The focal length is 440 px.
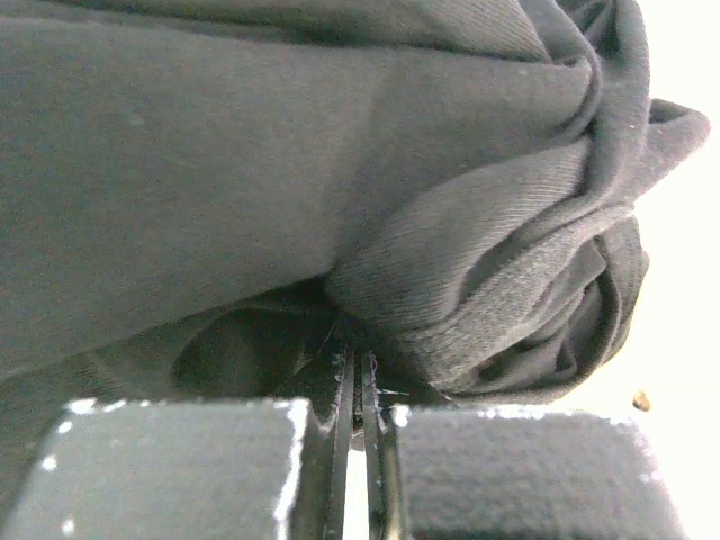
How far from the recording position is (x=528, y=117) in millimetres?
96

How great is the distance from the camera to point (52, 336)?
6.1 cm

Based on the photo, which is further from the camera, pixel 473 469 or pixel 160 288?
pixel 160 288

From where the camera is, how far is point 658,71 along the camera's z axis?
0.318 metres

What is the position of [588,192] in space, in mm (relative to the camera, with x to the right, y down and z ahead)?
(55, -20, 107)

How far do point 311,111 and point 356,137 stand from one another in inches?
0.41

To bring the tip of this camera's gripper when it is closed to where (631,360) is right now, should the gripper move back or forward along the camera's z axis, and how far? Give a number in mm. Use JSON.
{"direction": "forward", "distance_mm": 223}

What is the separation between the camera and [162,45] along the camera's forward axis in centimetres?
6.2

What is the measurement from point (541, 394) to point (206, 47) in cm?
15.8

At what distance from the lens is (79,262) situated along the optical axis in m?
0.060

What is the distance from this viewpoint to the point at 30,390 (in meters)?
0.080

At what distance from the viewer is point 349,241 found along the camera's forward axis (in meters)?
0.089

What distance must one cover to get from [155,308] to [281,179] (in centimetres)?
2.9

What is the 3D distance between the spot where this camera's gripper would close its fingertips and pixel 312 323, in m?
0.031

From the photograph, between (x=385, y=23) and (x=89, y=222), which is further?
(x=385, y=23)

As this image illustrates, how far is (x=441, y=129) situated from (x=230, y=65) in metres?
0.042

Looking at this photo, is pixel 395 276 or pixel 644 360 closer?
pixel 395 276

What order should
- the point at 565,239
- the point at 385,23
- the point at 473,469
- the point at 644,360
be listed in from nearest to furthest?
the point at 473,469 → the point at 385,23 → the point at 565,239 → the point at 644,360

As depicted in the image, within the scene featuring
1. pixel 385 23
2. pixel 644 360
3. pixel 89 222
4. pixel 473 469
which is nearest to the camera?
pixel 473 469

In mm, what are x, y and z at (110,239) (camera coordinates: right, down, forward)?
(-36, -5, 62)

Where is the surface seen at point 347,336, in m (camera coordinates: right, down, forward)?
(-0.004, 0.017, 0.115)

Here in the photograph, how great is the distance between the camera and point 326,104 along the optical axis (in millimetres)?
76

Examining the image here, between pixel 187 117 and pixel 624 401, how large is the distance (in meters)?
0.405

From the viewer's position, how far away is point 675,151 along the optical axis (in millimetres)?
139

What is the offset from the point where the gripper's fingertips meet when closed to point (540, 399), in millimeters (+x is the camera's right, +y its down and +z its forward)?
(69, 30, 17)

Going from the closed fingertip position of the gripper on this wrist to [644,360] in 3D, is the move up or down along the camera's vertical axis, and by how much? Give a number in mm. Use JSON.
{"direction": "down", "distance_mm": 58}
